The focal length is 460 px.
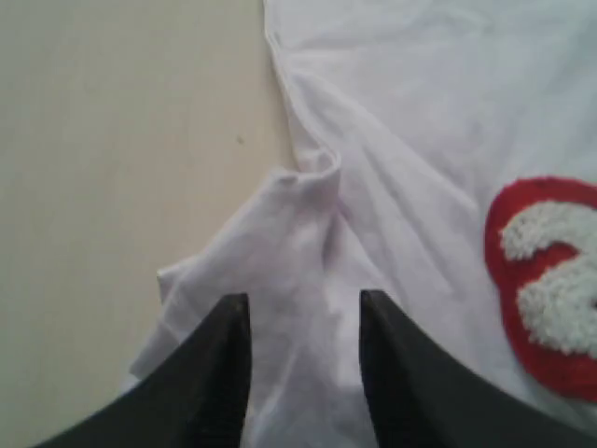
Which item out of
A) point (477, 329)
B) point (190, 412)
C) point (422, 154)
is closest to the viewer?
point (190, 412)

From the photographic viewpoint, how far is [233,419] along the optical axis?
0.326ft

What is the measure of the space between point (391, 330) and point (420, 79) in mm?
139

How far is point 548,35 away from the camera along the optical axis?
19.2 cm

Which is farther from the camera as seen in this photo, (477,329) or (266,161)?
(266,161)

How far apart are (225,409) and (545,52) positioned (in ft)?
0.59

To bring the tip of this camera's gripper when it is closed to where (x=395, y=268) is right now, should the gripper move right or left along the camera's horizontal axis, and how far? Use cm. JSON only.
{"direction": "right", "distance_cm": 3.3}

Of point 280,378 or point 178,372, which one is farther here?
point 280,378

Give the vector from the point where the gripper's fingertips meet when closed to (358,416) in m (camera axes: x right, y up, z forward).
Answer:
(0.017, -0.033, 0.021)

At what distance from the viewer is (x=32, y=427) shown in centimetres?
16.9

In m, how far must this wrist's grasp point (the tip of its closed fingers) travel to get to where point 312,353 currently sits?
0.04

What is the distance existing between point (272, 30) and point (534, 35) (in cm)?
12.3

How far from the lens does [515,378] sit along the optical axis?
137mm

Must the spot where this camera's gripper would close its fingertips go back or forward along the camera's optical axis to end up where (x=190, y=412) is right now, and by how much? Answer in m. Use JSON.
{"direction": "back", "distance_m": 0.052}

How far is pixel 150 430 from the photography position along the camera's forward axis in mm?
62

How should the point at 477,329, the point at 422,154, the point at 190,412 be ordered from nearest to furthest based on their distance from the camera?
the point at 190,412 → the point at 477,329 → the point at 422,154

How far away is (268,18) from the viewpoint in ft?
0.81

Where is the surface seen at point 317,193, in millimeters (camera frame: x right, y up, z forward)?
(8, 4, 171)

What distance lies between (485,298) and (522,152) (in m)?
0.06

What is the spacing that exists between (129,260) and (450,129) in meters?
0.14

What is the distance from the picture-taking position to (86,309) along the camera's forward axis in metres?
0.19

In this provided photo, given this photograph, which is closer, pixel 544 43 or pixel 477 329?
pixel 477 329

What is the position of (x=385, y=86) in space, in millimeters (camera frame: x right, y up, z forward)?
(40, 52, 205)

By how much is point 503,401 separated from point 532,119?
0.14 m

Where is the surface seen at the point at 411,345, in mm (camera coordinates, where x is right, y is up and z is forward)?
(22, -27, 87)

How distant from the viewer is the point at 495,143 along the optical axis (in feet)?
0.57

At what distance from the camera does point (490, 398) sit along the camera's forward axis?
70 mm
